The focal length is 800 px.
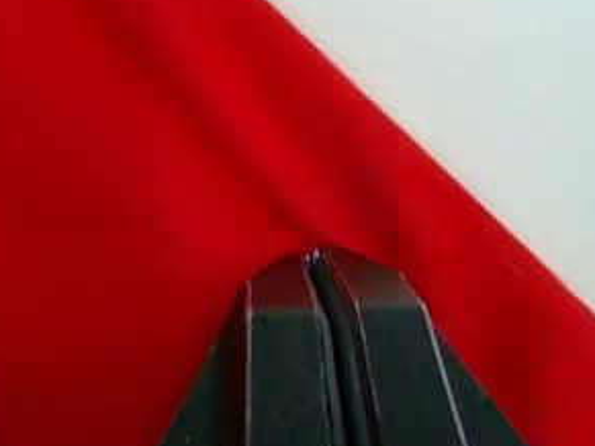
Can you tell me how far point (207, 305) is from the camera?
0.095 m

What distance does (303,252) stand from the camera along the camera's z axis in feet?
0.325

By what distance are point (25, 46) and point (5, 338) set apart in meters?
0.040

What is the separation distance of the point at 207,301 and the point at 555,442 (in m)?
0.043

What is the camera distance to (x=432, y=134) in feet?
0.378

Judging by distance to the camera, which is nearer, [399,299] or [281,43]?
[399,299]

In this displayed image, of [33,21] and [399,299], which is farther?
[33,21]

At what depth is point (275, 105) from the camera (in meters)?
0.109

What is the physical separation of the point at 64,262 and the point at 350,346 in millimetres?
38

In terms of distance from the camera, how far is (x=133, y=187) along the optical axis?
9.8 centimetres

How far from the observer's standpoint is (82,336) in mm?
89

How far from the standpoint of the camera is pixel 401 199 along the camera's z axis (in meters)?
0.106

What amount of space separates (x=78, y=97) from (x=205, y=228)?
0.024m

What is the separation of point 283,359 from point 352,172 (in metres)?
0.042

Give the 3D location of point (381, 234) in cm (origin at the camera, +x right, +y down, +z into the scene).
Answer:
(1.1, 0.1, 10.4)

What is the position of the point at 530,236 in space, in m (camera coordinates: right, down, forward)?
(0.031, 0.002, 0.109)

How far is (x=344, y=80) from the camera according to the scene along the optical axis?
0.375 feet

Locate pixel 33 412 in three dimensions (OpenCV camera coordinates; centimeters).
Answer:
(-2.7, 2.0, 8.4)

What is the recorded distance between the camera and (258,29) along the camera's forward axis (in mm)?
114
